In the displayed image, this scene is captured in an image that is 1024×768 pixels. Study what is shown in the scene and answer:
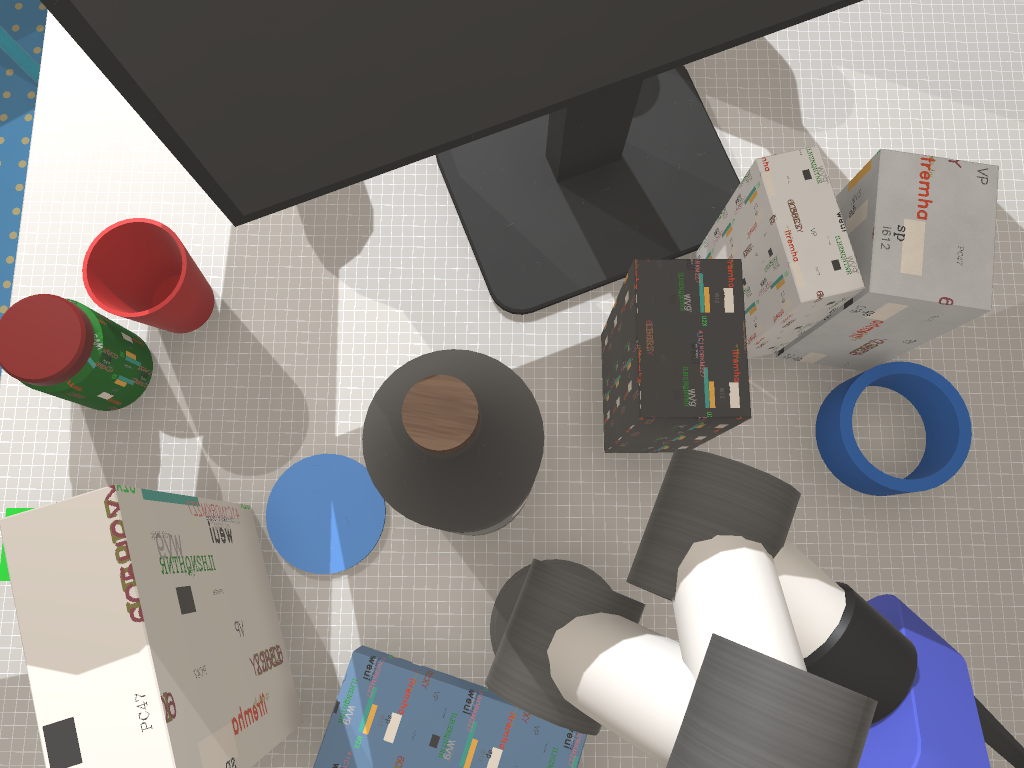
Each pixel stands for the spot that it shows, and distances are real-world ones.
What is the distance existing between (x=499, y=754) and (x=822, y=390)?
1.175ft

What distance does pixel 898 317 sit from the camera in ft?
1.69

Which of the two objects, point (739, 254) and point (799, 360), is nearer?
point (739, 254)

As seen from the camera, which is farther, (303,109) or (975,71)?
(975,71)

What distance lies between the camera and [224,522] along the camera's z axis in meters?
0.56

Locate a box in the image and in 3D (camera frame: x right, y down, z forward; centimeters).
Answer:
(675, 356), at (9.2, -1.5, 46.9)

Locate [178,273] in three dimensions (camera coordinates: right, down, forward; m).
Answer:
(-0.262, -0.087, 0.655)

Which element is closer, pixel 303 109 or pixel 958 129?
pixel 303 109

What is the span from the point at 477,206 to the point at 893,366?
334 millimetres

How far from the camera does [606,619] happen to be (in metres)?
0.45

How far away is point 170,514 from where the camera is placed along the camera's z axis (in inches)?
18.47

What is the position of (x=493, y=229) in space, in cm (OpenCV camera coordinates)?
(-1.5, -12.2, 65.8)

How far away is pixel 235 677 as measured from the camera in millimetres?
492

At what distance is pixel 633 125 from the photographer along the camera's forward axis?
67.5cm

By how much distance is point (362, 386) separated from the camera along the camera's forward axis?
2.112ft

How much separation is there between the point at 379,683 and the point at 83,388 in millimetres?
284

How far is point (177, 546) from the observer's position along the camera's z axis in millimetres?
465

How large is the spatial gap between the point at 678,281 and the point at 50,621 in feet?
1.21
